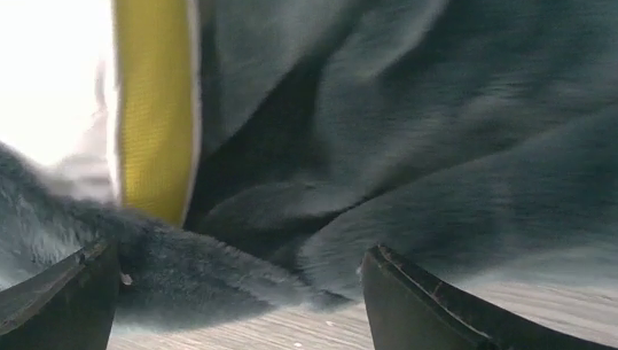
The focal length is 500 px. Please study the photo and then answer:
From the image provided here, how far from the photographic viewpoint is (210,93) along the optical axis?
170mm

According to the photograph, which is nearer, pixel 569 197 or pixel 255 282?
pixel 569 197

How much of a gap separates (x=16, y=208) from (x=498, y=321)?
6.85 inches

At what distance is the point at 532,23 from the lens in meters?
0.141

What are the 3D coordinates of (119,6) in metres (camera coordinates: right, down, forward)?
(-0.057, -0.050, 0.144)

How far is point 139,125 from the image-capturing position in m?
0.158

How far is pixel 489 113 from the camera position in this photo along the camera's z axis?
0.150m

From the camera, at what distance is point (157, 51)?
15.1 cm

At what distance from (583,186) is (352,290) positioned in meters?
0.078

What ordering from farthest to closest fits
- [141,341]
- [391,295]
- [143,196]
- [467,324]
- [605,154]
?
[141,341]
[143,196]
[605,154]
[391,295]
[467,324]

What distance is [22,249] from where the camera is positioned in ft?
0.607

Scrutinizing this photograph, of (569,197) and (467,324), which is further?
(569,197)

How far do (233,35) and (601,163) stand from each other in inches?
4.44

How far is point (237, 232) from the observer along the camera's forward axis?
18.3cm

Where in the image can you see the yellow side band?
[153,63]

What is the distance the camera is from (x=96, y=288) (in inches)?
4.80

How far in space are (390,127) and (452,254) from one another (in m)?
0.044

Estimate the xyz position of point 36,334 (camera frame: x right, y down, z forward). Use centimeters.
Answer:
(-5.1, 3.0, 8.5)
